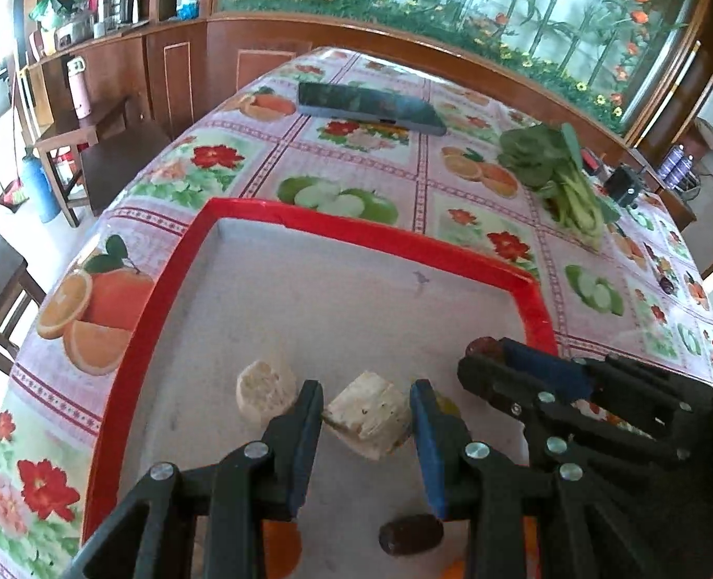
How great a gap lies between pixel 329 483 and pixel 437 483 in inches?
2.72

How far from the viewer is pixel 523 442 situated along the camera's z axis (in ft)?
0.477

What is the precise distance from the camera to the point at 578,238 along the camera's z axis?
27.2 cm

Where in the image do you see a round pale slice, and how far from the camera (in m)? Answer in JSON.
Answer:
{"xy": [266, 398], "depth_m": 0.113}

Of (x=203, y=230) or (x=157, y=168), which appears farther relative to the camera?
(x=157, y=168)

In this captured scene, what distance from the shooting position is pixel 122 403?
99 mm

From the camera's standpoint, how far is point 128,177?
59.4 cm

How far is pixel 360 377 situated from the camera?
0.370 feet

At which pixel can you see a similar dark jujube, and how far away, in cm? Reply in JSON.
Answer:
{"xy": [411, 535], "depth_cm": 10.0}

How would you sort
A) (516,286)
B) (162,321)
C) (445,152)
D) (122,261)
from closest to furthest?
(162,321) < (122,261) < (516,286) < (445,152)

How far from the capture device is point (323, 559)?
98mm

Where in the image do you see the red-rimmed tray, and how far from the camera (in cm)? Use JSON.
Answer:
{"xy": [369, 231], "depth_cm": 17.2}

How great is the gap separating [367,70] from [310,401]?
1.566ft

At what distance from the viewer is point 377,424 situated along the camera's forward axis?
100mm

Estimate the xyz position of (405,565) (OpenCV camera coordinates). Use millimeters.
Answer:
(21, 121, 101)

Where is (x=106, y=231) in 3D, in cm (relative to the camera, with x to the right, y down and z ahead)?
(-16.2, -4.0, 15.9)

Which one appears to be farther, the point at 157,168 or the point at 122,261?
the point at 157,168

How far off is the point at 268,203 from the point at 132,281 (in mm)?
88

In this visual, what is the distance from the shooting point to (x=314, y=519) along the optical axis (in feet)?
0.354

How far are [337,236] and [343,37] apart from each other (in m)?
1.083
